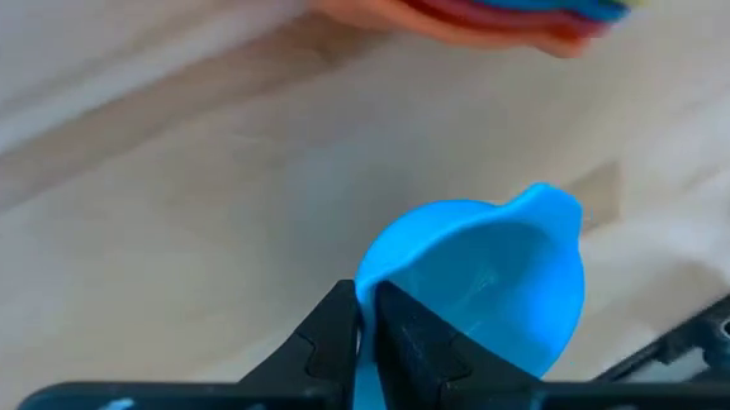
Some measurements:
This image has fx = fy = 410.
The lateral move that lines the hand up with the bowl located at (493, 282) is 0.042 meters right.
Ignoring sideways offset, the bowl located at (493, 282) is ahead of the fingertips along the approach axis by 0.019 meters.
